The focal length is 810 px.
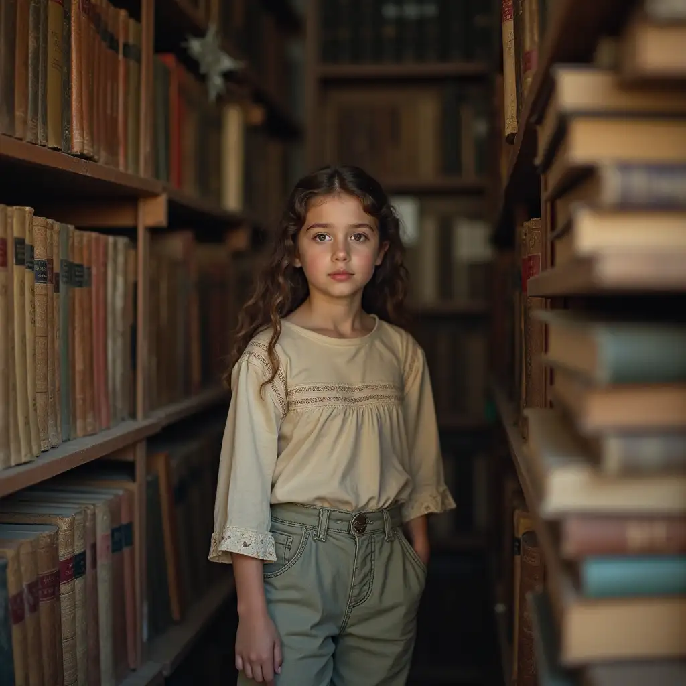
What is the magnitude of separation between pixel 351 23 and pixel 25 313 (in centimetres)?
201

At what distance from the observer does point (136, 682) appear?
5.27 ft

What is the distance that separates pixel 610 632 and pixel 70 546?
0.97 metres

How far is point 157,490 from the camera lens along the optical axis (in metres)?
1.85

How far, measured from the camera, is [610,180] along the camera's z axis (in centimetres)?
69

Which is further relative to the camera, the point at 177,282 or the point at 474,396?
the point at 474,396

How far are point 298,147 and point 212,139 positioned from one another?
118 cm

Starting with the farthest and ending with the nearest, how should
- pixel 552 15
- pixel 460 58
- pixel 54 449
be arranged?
pixel 460 58
pixel 54 449
pixel 552 15

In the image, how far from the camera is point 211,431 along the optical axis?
228 cm

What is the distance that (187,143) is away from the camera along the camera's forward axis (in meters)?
2.13

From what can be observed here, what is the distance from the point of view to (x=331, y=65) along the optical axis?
2893 mm

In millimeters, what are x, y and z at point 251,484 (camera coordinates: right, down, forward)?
(-156, 242, 1394)

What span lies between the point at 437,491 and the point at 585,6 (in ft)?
3.56

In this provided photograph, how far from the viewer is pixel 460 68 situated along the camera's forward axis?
2846 mm

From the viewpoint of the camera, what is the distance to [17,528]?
52.2 inches

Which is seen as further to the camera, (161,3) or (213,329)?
(213,329)

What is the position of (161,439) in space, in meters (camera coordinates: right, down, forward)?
(-0.49, 0.26, 2.20)

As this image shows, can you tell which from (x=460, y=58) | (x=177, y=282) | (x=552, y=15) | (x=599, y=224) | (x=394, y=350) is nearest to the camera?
(x=599, y=224)

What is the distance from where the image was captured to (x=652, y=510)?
0.73 metres

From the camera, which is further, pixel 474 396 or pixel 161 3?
pixel 474 396

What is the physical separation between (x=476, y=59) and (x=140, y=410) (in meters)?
1.83

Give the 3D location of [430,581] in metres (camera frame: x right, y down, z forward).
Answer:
(0.31, 0.84, 2.85)

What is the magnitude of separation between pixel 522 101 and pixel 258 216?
1570mm
